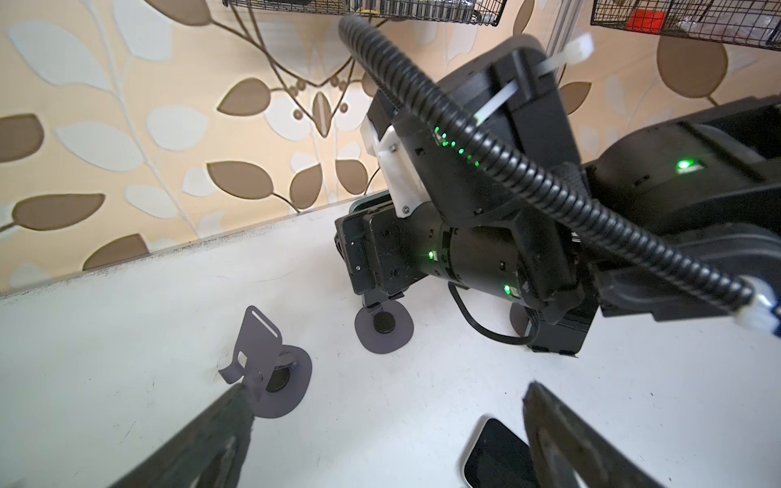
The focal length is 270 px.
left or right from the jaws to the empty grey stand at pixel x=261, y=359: left
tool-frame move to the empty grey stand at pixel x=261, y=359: left by 12.8 cm; down by 13.6 cm; forward by 13.9 cm
